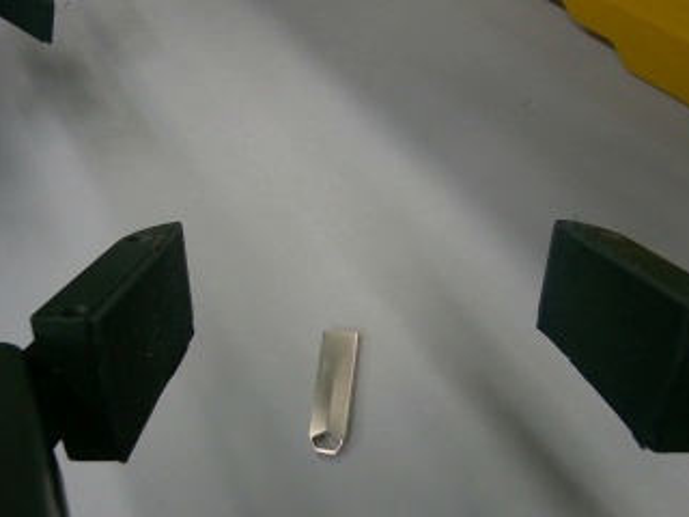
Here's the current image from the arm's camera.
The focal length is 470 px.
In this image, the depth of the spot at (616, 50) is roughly 16.6 centimetres.
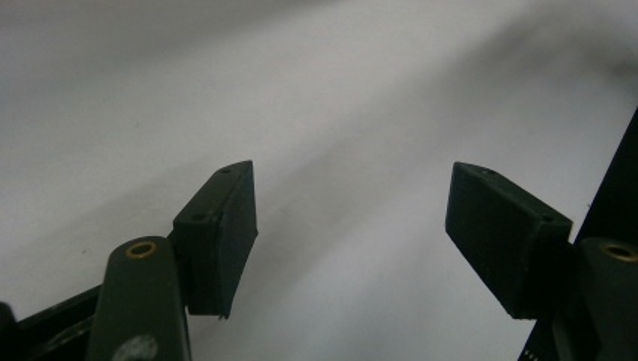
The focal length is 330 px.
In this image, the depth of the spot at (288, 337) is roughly 12.2 centimetres.
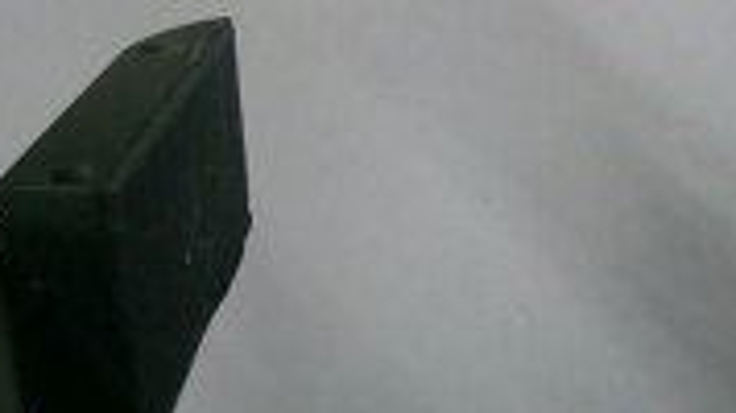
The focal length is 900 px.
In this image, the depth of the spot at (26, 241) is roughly 7.5 centimetres.
